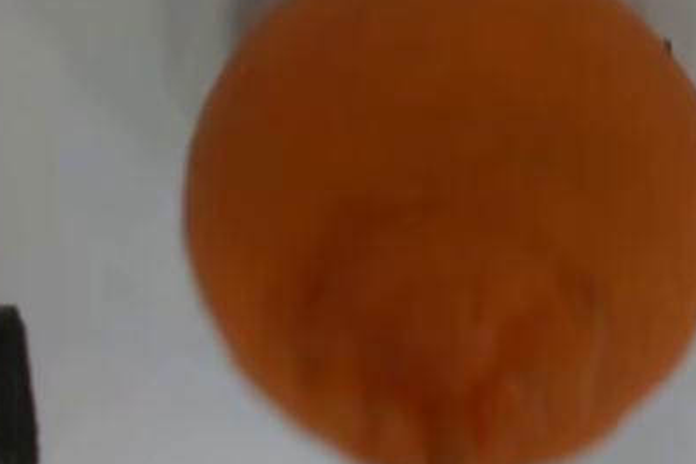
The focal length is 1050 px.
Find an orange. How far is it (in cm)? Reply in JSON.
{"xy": [454, 201], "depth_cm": 13.9}
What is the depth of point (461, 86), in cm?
14.6
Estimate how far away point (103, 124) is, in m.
0.21
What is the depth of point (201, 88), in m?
0.20
